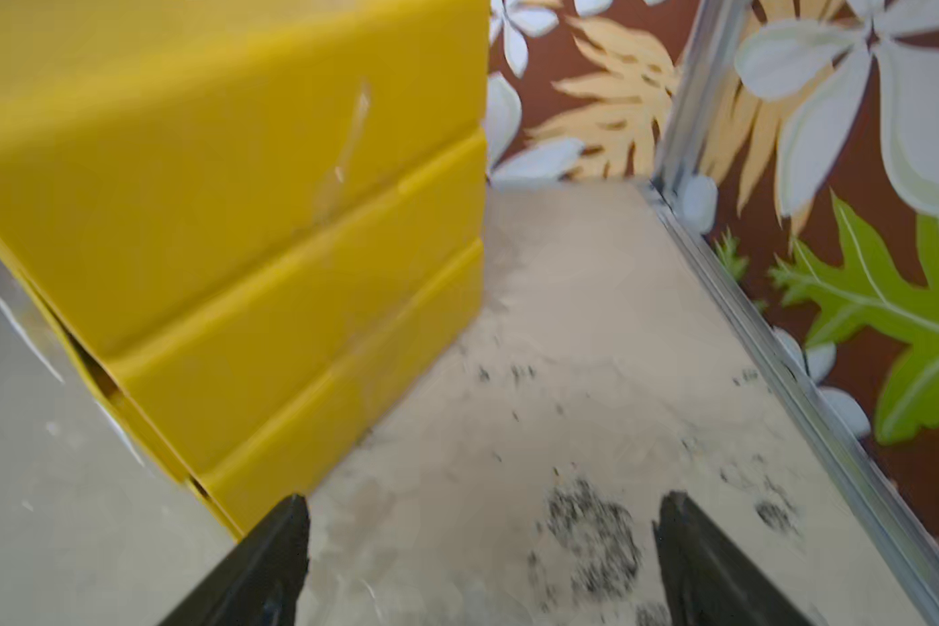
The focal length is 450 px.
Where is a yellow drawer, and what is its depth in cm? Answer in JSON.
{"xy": [217, 371], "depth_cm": 16.6}
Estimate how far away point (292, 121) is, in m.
0.153
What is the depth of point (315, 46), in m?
0.151
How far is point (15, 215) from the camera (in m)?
0.102
